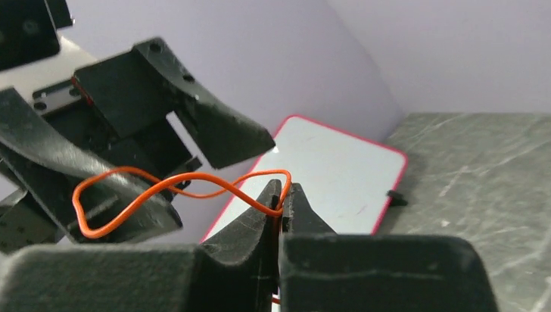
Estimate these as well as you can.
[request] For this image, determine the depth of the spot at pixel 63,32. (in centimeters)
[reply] 63
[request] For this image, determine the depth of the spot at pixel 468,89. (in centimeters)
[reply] 66
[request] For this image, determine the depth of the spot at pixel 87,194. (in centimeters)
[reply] 18
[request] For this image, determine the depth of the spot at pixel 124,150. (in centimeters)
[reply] 21
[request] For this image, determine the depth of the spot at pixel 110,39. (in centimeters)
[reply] 65
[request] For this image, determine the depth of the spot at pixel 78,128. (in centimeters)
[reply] 20
